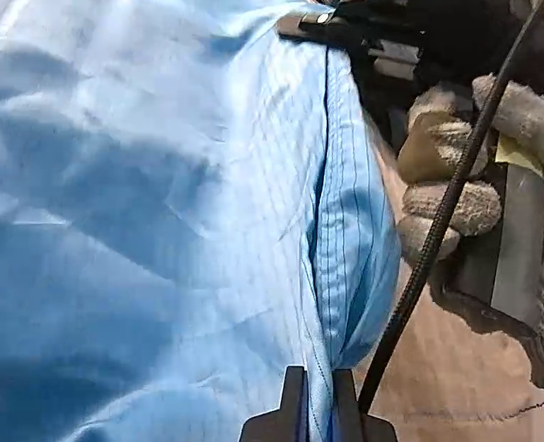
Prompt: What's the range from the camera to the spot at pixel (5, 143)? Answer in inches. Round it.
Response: 6 inches

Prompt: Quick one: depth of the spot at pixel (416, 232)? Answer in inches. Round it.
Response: 6 inches

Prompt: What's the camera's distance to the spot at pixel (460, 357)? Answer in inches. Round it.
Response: 16 inches

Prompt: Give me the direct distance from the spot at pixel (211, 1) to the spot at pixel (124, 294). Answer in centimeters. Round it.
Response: 26 centimeters

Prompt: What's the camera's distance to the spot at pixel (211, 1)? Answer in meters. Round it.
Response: 0.31 meters

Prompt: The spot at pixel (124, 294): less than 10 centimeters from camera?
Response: no

